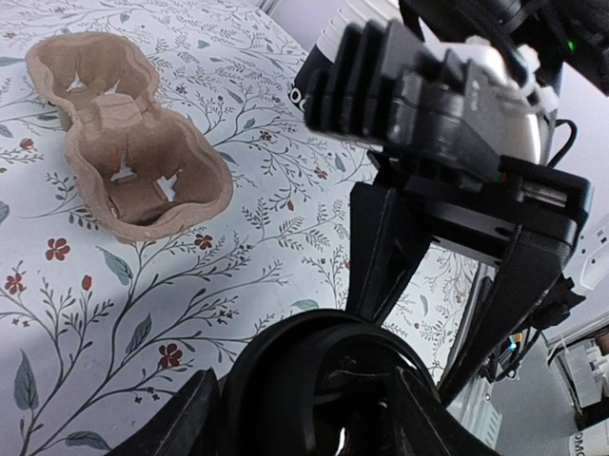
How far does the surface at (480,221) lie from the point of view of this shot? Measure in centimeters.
11.0 cm
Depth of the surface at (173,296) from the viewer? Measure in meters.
0.193 m
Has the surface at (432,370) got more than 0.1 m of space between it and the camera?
Yep
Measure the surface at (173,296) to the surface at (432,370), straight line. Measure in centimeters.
26.0 cm
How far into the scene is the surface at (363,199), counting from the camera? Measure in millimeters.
137 mm
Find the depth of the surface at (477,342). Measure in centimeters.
9.8 cm
